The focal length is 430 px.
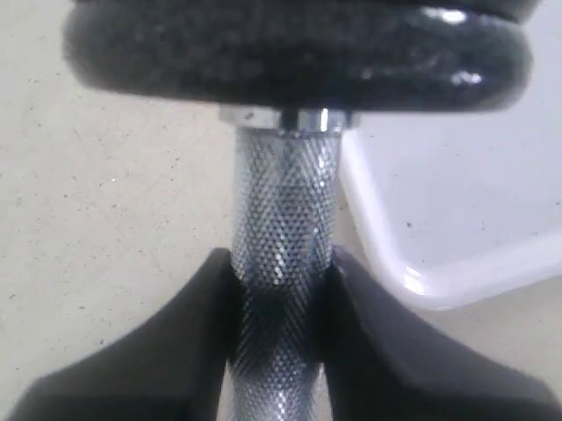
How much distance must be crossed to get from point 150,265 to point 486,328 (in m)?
0.169

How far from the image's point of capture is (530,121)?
0.247m

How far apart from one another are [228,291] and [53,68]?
20.0 centimetres

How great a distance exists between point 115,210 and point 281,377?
5.78 inches

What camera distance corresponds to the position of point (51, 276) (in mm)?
211

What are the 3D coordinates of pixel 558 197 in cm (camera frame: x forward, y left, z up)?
(23.4, -15.0, -0.4)

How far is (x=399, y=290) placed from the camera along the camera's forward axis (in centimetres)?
21.5

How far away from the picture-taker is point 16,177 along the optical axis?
22.4cm

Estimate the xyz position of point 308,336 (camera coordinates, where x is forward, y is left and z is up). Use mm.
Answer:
(106, -7, -36)

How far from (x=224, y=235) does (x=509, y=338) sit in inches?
5.91

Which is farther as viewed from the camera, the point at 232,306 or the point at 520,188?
the point at 520,188

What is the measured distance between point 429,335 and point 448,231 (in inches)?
6.24

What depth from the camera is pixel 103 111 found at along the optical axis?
0.775 ft

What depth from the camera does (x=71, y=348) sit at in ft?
0.663

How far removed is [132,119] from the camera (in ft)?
0.774

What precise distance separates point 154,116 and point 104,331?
11.3 cm

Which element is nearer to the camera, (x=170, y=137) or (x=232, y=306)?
(x=232, y=306)

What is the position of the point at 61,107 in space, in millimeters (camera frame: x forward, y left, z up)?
(236, 118, 45)

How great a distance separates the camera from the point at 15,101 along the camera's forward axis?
23.6cm

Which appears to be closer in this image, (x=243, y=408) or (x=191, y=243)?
(x=243, y=408)

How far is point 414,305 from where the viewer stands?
0.214m
